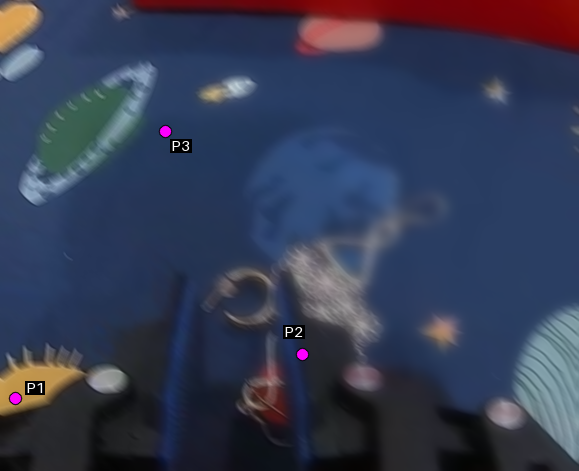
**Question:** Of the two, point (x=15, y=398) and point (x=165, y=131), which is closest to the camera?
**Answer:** Point (x=15, y=398)

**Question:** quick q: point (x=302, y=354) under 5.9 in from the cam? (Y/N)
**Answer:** Y

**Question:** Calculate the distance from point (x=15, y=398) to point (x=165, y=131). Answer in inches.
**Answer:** Around 4.4 in

